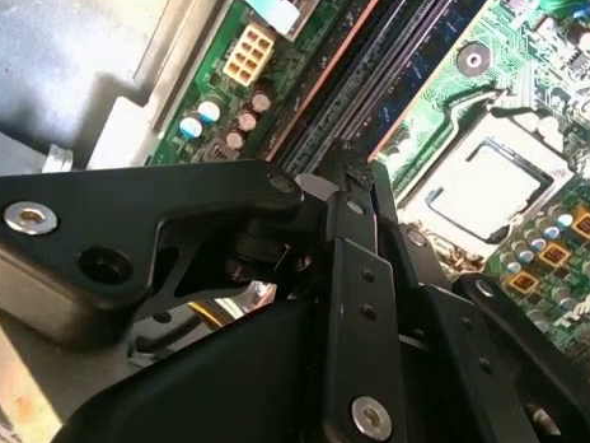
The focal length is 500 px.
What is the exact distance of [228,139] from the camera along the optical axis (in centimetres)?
18.3

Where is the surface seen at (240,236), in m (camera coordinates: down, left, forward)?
(0.003, 0.011, 0.105)

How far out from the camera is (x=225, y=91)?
18.3cm

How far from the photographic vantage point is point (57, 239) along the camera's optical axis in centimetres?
7.1

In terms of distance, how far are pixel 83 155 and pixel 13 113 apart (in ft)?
0.10

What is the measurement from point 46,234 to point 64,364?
0.057 feet

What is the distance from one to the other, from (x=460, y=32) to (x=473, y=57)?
0.58 inches

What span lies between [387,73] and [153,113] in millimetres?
94

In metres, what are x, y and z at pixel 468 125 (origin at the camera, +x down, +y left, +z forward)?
(-0.036, -0.065, 0.183)

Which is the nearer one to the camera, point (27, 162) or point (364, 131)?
point (364, 131)

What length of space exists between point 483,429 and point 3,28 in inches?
8.45

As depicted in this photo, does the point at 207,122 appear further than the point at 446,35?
Yes

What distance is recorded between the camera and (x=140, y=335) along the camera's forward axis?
273mm

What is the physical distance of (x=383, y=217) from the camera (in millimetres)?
130

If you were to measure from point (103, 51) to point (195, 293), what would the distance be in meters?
0.14

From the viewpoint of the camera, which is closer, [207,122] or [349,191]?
[349,191]

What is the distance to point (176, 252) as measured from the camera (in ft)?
0.31

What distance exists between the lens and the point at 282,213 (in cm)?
10.6

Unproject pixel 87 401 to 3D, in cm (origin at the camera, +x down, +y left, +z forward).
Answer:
(2.2, 2.6, 6.5)

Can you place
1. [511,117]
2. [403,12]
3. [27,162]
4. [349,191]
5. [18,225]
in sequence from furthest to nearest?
1. [27,162]
2. [511,117]
3. [403,12]
4. [349,191]
5. [18,225]

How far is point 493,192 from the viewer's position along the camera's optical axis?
0.19m

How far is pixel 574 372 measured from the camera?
96 mm

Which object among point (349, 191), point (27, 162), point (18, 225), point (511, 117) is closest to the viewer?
point (18, 225)
